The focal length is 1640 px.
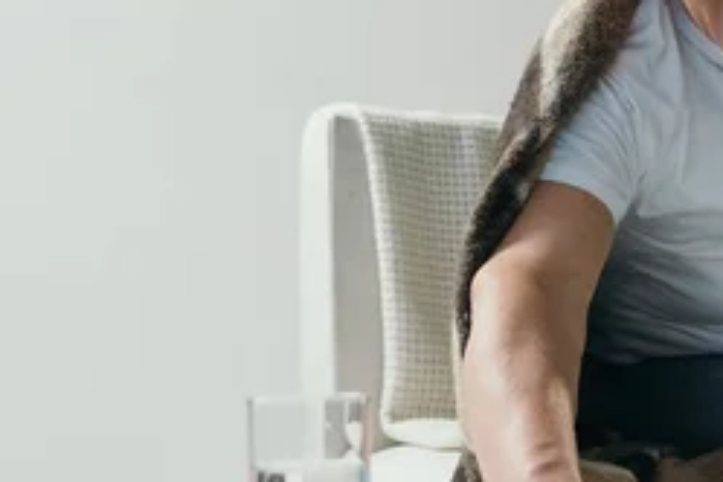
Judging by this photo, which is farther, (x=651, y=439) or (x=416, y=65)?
(x=416, y=65)

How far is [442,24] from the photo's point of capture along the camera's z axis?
261 centimetres

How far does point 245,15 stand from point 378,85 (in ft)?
0.77

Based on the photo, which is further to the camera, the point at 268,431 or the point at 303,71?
the point at 303,71

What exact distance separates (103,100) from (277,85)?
265 mm

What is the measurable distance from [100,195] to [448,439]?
1.08 meters

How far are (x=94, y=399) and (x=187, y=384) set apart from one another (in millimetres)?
138

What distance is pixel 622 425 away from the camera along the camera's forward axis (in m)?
1.31

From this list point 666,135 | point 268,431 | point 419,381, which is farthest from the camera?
point 419,381

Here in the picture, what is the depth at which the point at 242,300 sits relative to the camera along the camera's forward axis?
8.11 ft

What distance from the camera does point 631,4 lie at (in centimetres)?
125

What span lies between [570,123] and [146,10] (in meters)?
1.34

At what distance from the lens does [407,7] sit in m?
2.59

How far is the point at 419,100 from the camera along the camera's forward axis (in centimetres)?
259

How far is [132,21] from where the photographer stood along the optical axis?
242 cm

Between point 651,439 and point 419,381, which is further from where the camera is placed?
point 419,381

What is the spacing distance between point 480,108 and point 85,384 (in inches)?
30.3

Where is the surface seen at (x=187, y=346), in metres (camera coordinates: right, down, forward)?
(-0.26, 0.16, 2.44)

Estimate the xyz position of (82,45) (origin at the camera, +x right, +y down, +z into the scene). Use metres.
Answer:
(-0.40, -0.28, 2.40)

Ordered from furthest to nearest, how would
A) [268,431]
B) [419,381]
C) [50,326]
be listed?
[50,326] > [419,381] > [268,431]

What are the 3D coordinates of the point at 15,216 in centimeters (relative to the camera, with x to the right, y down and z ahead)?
(-49, -3, 236)

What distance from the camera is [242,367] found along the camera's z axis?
2468mm

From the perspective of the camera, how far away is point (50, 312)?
2373 mm
